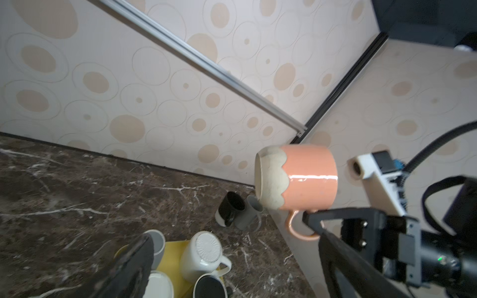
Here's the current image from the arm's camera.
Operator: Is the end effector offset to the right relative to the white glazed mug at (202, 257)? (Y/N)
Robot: Y
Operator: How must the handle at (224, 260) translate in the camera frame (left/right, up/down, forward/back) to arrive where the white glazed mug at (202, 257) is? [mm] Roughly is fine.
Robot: left by 49; up by 31; back by 38
